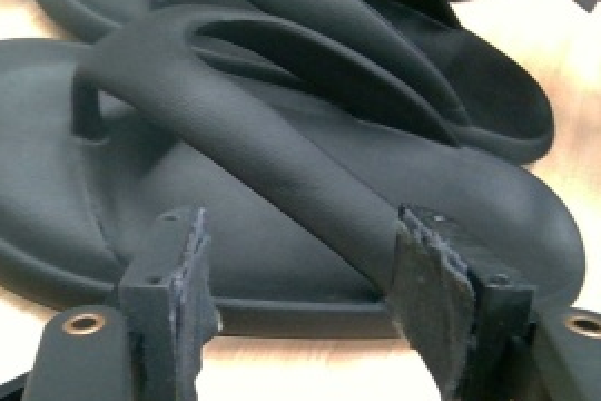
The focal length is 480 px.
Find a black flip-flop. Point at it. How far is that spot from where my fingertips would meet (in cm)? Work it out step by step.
Where the fingertips would meet: pixel (297, 263), depth ≈ 11.2 cm
Black flip-flop: pixel (67, 132), depth ≈ 17.4 cm
Forward = object depth - fingertip depth = 17.4 - 11.2 = 6.2 cm
Right of the fingertips ≈ -7.7 cm
Down from the fingertips ≈ -4.4 cm
Distance = √(forward² + right² + down²) = √(6.2² + (-7.7)² + (-4.4)²) = 10.8 cm
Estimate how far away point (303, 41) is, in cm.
19.3
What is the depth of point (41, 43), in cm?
19.0
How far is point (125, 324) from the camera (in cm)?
7.4
